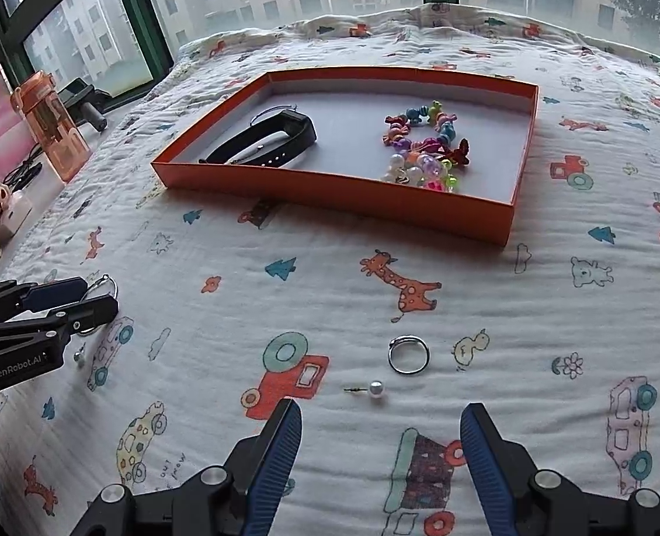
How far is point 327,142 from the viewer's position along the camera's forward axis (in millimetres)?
290

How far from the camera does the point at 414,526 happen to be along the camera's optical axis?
10.4cm

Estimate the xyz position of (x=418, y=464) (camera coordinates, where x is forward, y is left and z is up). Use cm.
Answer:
(12.1, -3.3, -7.6)

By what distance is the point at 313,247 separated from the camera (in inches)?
8.35

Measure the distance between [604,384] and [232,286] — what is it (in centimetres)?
20.3

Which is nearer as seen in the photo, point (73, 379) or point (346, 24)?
point (73, 379)

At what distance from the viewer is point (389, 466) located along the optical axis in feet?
0.405

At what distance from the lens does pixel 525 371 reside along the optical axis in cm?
13.4

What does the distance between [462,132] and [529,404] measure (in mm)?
220

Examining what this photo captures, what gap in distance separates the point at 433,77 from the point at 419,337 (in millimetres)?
268

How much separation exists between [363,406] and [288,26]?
667mm

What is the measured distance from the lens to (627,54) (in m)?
0.351

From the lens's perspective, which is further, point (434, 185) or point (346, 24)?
point (346, 24)

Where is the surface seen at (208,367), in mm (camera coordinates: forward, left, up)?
(174, 64, -50)

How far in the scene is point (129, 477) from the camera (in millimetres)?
140

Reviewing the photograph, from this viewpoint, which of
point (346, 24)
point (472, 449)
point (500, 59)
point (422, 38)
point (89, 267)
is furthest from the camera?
point (346, 24)

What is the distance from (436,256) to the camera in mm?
187

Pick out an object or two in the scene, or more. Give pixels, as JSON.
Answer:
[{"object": "silver ring", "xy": [407, 366]}]
